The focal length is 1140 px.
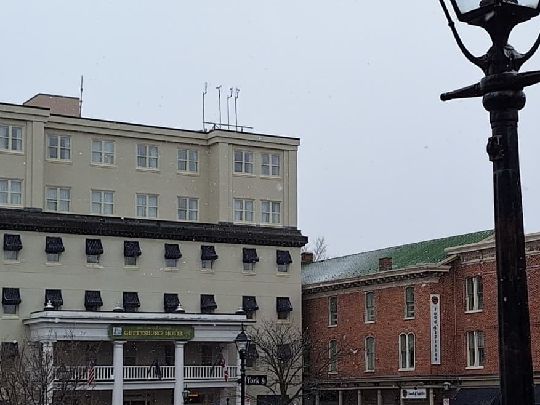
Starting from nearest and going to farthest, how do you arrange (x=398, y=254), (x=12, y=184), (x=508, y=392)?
1. (x=508, y=392)
2. (x=12, y=184)
3. (x=398, y=254)

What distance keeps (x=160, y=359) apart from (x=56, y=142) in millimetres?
13377

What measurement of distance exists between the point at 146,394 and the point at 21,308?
8.56 metres

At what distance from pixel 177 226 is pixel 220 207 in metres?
3.00

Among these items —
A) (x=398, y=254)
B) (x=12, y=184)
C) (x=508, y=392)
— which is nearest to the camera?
(x=508, y=392)

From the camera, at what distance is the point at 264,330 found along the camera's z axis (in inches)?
2617

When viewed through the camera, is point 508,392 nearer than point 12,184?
Yes

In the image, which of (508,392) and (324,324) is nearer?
(508,392)

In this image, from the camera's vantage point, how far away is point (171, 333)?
199ft

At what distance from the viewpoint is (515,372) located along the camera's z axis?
18.8 ft

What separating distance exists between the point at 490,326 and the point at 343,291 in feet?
39.6

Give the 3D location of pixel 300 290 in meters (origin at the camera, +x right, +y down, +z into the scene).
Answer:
(1.83, 5.35, 68.78)

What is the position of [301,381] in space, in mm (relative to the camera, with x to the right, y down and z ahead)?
(1872, 10734, 67763)

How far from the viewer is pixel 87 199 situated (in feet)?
212

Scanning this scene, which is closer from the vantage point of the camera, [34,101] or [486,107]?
[486,107]

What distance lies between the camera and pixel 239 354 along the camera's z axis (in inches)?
1312

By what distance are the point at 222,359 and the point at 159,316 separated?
18.3ft

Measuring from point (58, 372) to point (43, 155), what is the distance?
27.5 m

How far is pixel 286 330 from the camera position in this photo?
6700 cm

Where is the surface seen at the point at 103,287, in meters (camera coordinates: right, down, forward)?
(-9.02, 4.66, 62.65)

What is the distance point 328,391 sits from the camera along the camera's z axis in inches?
2750

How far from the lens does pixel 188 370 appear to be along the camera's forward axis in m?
62.2

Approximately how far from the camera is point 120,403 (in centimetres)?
5782
